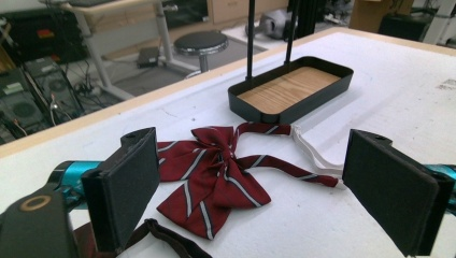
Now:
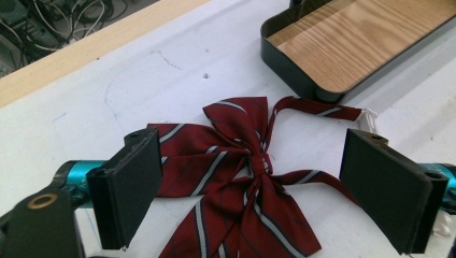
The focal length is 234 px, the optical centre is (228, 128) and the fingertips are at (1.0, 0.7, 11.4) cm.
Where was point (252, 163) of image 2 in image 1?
[222, 154]
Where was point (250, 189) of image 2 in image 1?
[221, 168]
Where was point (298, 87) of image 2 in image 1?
[252, 119]
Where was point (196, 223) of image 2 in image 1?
[184, 192]
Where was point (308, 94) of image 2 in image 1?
[258, 120]
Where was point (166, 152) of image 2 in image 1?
[163, 156]
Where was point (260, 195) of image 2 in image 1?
[228, 169]
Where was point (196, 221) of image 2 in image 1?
[184, 192]
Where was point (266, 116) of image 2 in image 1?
[232, 132]
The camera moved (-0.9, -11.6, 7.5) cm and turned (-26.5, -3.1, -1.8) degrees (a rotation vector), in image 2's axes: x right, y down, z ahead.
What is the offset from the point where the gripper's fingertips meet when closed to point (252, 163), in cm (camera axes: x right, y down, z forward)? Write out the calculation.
Same point in image 1: (222, 154)
Lens distortion: small
With the camera's turn undone = (222, 154) rotated by (26.5, 3.1, 1.8) degrees = (236, 42)
Parallax in y = 42 - 163 = -121 px
Pixels from centre = 42 - 128 = -86 px
Depth = (focal length × move down - pixels from centre × move ahead) / parallax = (234 × (-11.6) - (-86) × 7.5) / (-121) = (-2714.4 - (-645)) / (-121) = -2069.4 / (-121) = 17.1 cm
Right of the camera = (x - centre x) × depth / focal length = (252 - 228) × 17.1 / 234 = 1.8 cm
Down from the camera = (y - centre y) × depth / focal length = (163 - 128) × 17.1 / 234 = 2.6 cm
From the fingertips = (right, down, depth) - fingertips = (1.8, 2.6, 17.1) - (1.0, 0.7, 11.4) = (0.8, 1.9, 5.7) cm
If I closed now, would that point be between the fingertips? no
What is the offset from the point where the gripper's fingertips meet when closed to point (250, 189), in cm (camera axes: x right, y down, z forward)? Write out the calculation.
Same point in image 1: (221, 168)
Lens distortion: small
With the camera's turn undone = (221, 168) rotated by (26.5, 3.1, 1.8) degrees = (234, 57)
Parallax in y = 57 - 189 = -132 px
Pixels from centre = 57 - 128 = -71 px
Depth = (focal length × move down - pixels from centre × move ahead) / parallax = (234 × (-11.6) - (-71) × 7.5) / (-132) = (-2714.4 - (-532.5)) / (-132) = -2181.9 / (-132) = 16.5 cm
Right of the camera = (x - centre x) × depth / focal length = (250 - 228) × 16.5 / 234 = 1.6 cm
Down from the camera = (y - centre y) × depth / focal length = (189 - 128) × 16.5 / 234 = 4.3 cm
From the fingertips = (right, down, depth) - fingertips = (1.6, 4.3, 16.5) - (1.0, 0.7, 11.4) = (0.6, 3.6, 5.1) cm
If I closed now, would that point be between the fingertips? no
